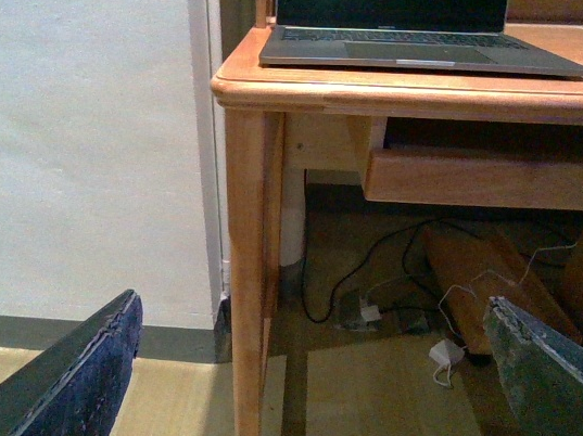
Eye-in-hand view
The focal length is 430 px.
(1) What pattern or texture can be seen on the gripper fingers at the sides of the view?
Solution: Fine ridges
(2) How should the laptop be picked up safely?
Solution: Close it first, then support its base
(3) From this vantage point, how far off is the spot at (195, 380) (mm)? Format: JSON
Solution: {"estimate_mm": 984}
(4) which of the spot at (208, 333) and the desk leg at (253, 278) does the camera see from farther away
Format: JSON
Solution: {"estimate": "spot at (208, 333)"}
(5) When you look at this photo, can you tell me which of the two, the spot at (365, 117) or the spot at (506, 357), is positioned farther away from the camera that took it? Format: JSON
Solution: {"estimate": "spot at (365, 117)"}
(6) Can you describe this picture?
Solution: A laptop sits open on a wooden desk beside a pale wall, with loose cables and a white plug on the floor underneath.
(7) distance camera the spot at (243, 84)
(Unit: mm) Format: JSON
Solution: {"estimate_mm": 360}
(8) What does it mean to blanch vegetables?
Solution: Boil briefly, then cool in ice water
